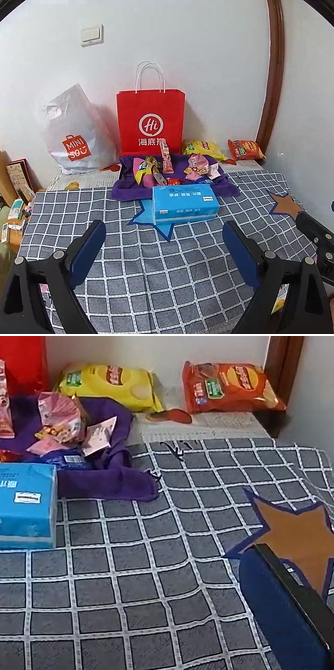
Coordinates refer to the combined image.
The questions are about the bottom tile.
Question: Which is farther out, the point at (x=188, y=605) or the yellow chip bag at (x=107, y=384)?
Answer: yellow chip bag at (x=107, y=384)

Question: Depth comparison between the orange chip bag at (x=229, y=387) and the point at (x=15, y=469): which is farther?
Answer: orange chip bag at (x=229, y=387)

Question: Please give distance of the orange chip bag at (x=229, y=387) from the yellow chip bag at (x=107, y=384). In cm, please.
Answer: 22.8

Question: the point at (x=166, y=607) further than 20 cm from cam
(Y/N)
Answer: Y

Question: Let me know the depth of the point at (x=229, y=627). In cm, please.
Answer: 33.0

